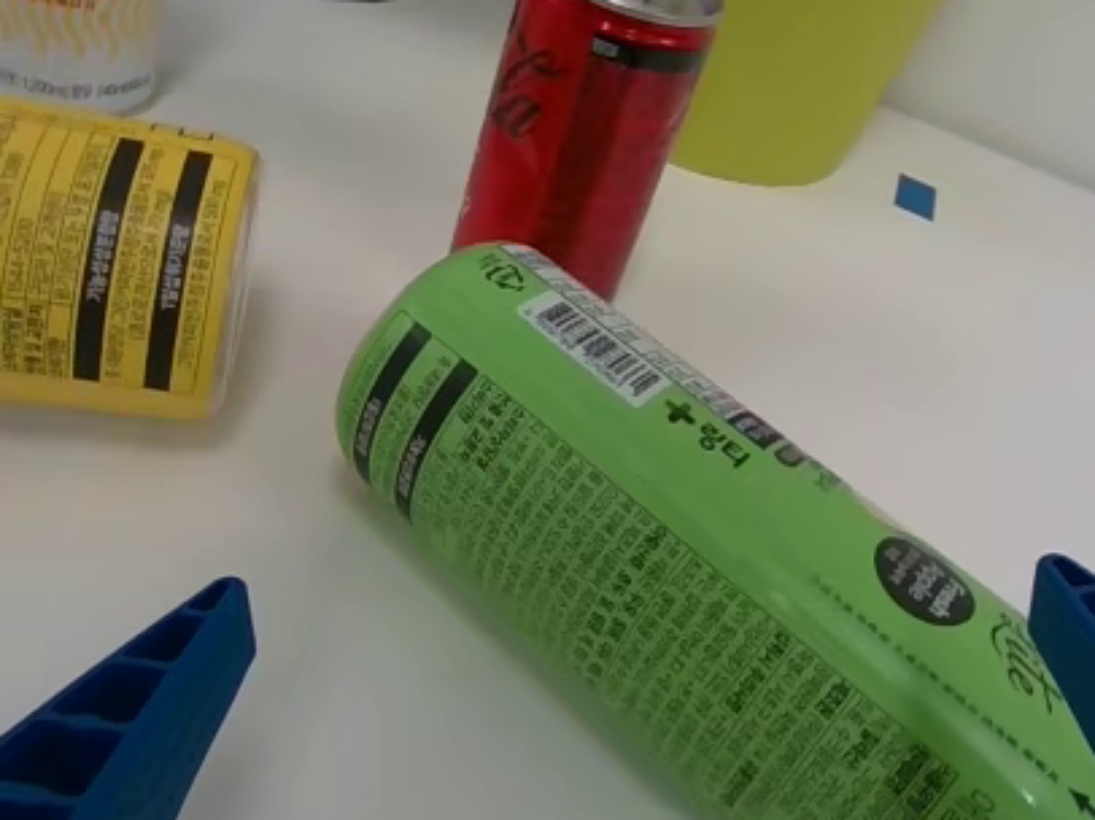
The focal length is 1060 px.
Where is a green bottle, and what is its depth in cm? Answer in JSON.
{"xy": [743, 640], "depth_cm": 18.0}
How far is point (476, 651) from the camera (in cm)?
22.2
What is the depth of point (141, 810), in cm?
10.5
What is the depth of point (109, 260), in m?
0.203
